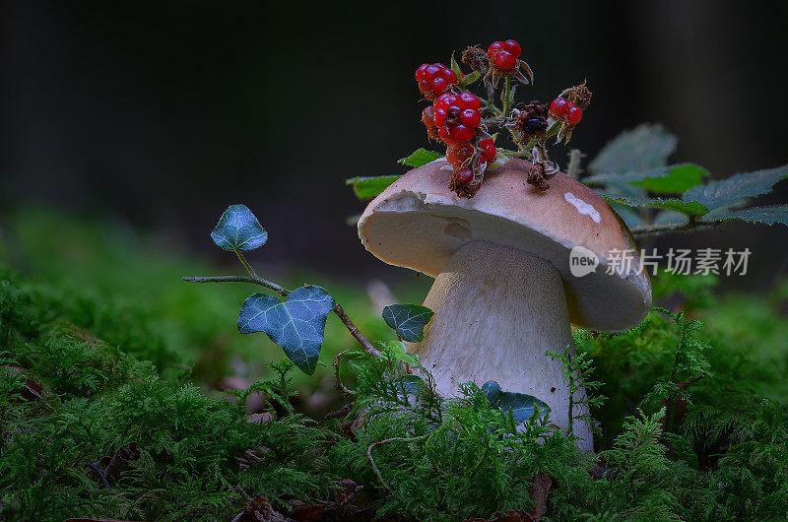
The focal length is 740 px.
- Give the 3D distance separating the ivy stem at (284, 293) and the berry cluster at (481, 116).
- 0.099m
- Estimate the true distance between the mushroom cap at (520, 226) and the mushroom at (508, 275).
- 0.032m
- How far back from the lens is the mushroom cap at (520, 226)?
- 0.274m
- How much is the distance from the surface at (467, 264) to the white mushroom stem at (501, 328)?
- 0.033m
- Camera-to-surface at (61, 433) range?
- 0.246m
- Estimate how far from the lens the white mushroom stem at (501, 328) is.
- 0.292m
